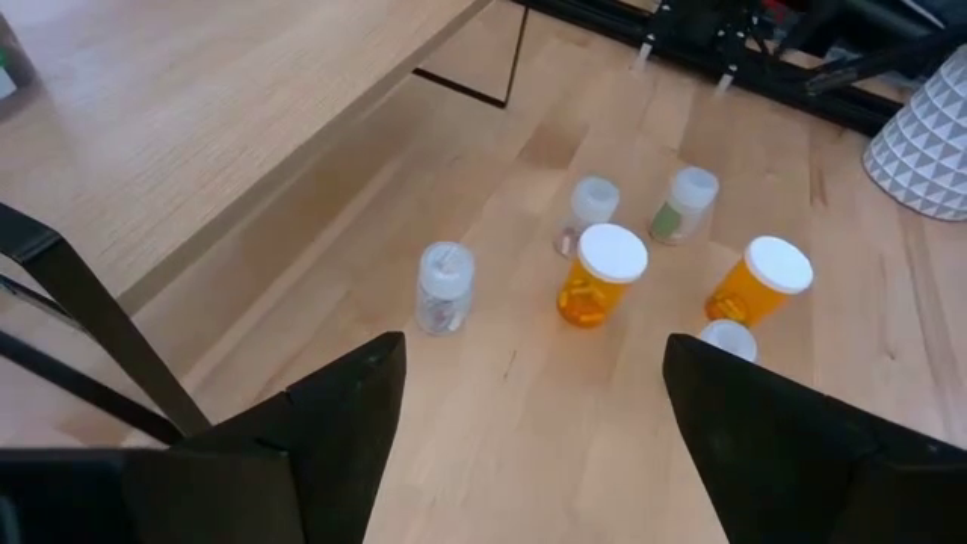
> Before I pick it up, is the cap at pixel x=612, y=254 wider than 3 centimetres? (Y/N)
Y.
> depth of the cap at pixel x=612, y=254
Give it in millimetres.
I'd say 315 millimetres.
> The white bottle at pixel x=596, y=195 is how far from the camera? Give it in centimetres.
Roughly 35.7 centimetres from the viewpoint.
